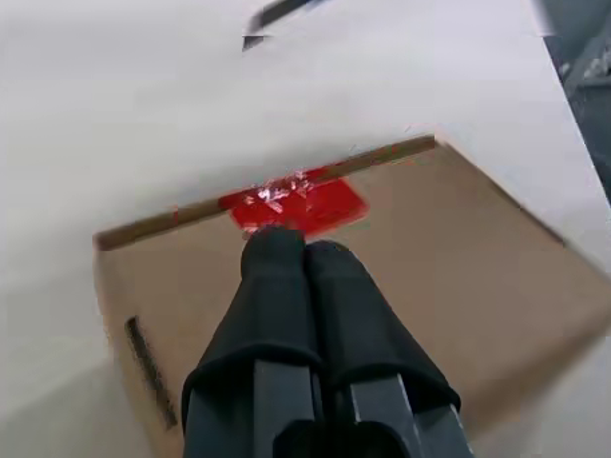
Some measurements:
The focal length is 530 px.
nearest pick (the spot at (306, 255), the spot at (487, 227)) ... spot at (306, 255)
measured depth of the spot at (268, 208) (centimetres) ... 19.2
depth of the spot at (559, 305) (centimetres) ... 17.6
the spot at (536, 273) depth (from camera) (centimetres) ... 18.6
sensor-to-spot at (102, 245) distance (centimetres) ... 17.4
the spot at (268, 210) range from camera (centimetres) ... 19.1
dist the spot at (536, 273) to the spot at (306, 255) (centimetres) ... 12.4
